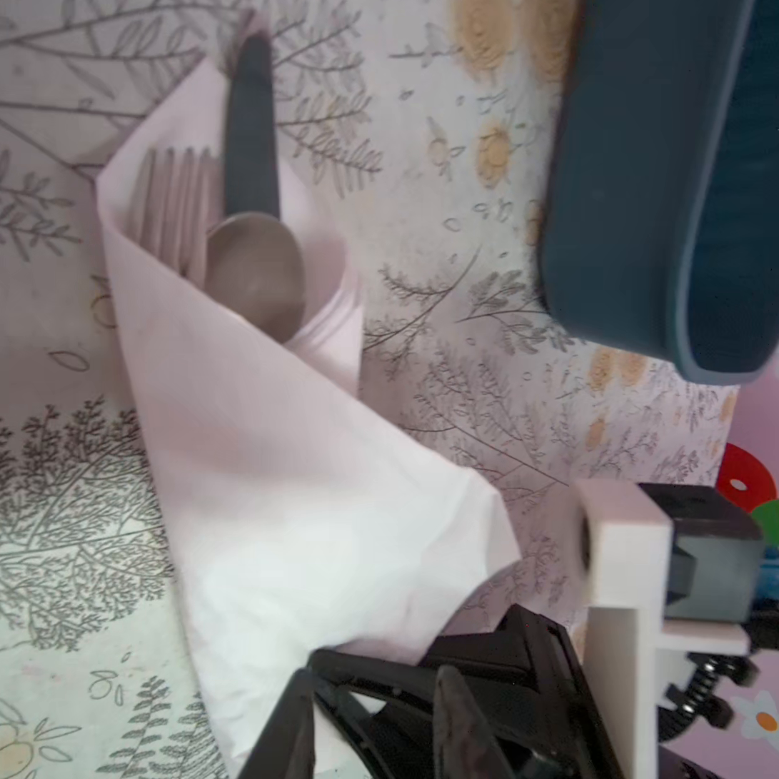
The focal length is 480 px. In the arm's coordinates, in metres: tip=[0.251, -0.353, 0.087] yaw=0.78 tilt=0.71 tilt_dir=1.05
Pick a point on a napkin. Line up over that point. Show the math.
Napkin: at (333, 533)
Going straight down, the gripper lands at: (237, 558)
Error right in the image ≈ 0.025 m
Error up in the image ≈ 0.004 m
Image right, in the arm's axes = (cos(yaw), sin(yaw)) = (cos(0.78), sin(0.78)) = (0.711, 0.703)
Image up, in the arm's axes = (-sin(yaw), cos(yaw)) = (-0.703, 0.711)
Move = error right * image right + error up * image up = 0.025 * (0.711, 0.703) + 0.004 * (-0.703, 0.711) = (0.015, 0.020) m
Goal = tip + move = (0.251, -0.353) + (0.015, 0.020) = (0.266, -0.333) m
Distance to move = sqrt(0.015^2 + 0.020^2) = 0.025 m
Lined up before moving (within 0.02 m)? 0.025 >= 0.02, so no
